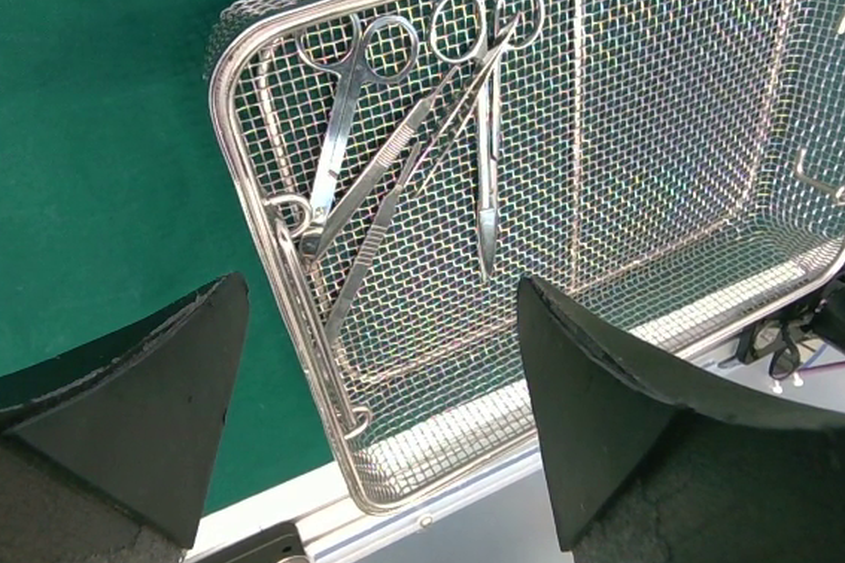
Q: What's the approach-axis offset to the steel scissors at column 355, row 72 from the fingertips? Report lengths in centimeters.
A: 11.9 cm
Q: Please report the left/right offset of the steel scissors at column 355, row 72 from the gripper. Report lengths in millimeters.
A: left by 17 mm
